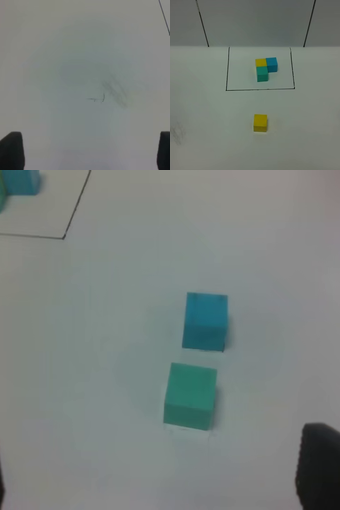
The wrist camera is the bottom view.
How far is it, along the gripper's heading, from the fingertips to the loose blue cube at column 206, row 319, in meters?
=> 0.279 meters
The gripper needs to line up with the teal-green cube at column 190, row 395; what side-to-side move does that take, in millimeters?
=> right: 54 millimeters
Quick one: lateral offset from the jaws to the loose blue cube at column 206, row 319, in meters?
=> right: 0.077 meters
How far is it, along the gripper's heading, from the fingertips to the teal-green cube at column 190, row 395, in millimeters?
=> 212 millimeters
